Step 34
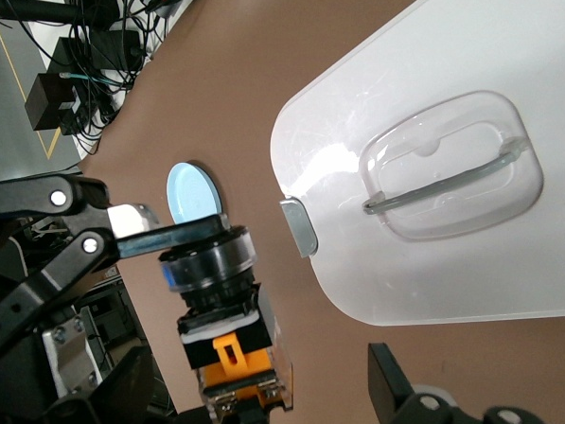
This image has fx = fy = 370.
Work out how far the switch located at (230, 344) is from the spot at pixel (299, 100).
27 centimeters
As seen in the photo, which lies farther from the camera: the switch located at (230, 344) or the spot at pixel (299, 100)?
the spot at pixel (299, 100)
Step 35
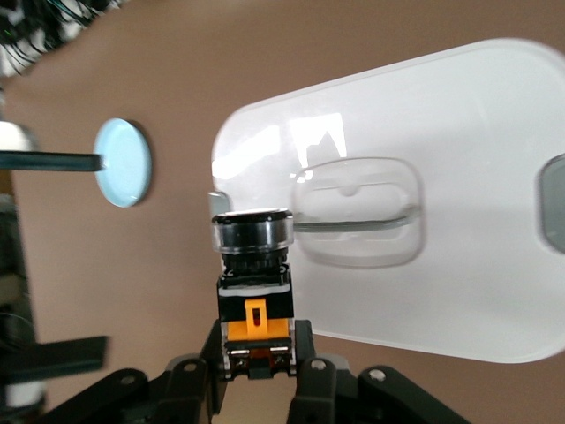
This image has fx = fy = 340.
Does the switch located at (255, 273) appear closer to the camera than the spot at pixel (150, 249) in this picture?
yes
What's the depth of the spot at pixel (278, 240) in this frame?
13 centimeters
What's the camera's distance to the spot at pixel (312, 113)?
31 centimeters
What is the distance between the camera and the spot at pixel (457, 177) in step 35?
25 centimeters
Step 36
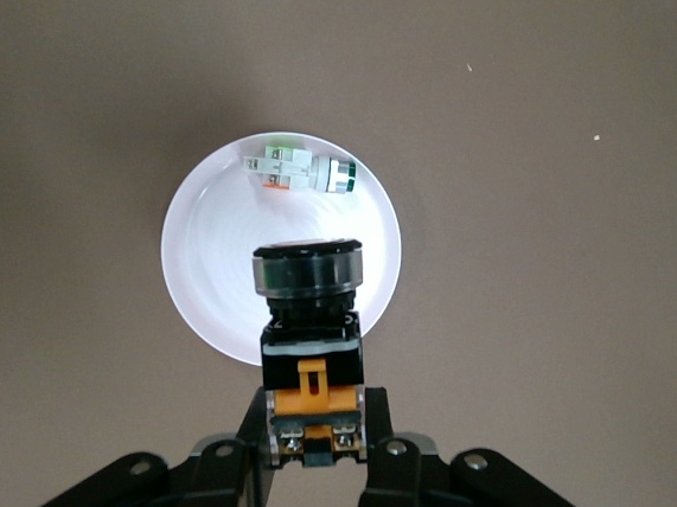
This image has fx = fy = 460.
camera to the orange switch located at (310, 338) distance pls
13 centimeters
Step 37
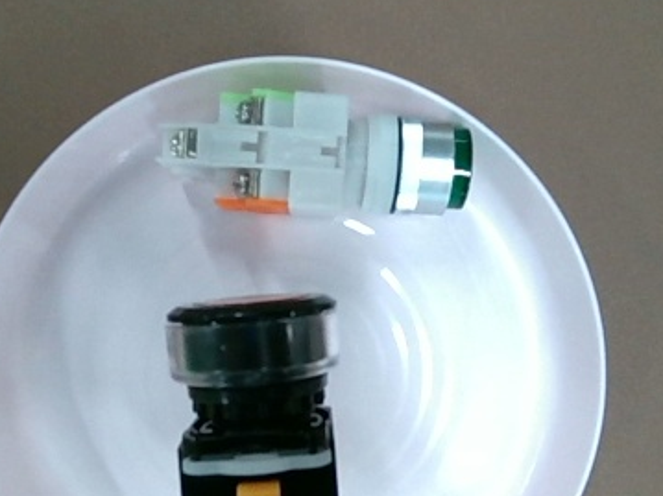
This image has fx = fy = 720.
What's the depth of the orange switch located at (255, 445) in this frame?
13 centimeters
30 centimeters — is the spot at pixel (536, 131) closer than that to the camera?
yes
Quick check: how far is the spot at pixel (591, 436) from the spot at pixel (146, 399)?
13 centimeters
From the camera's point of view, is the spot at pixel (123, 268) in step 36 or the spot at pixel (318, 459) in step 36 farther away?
the spot at pixel (123, 268) in step 36
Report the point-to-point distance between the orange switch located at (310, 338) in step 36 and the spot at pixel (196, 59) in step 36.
29 centimeters
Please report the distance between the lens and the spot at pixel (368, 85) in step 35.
28 centimeters
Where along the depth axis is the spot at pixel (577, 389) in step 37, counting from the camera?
21 centimeters
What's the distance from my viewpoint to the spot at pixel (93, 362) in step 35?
26 centimeters
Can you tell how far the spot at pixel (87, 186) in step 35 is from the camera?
83 centimeters
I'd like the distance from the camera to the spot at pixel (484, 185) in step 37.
21 centimeters
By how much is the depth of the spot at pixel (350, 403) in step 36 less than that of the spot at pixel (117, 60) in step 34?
69 centimeters
